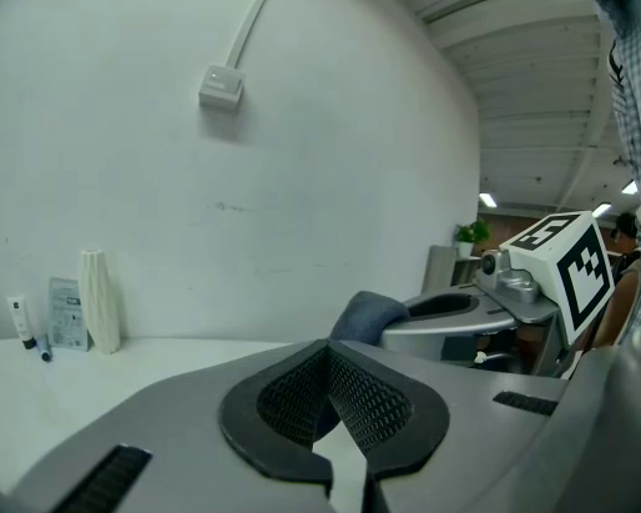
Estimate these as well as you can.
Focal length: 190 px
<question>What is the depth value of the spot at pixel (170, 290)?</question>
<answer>35.7 cm or so.</answer>
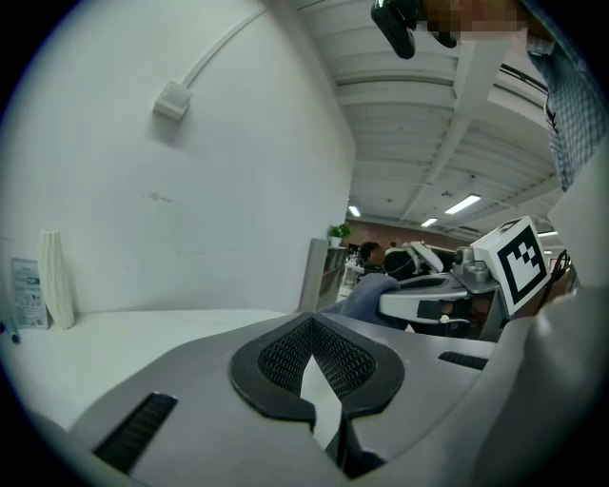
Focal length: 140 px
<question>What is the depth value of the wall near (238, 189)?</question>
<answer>50.3 cm or so.</answer>
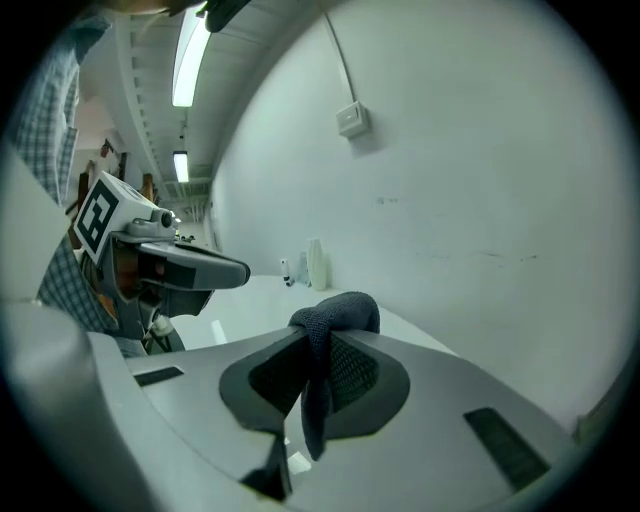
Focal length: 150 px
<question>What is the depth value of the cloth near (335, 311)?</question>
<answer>10.2 cm or so.</answer>
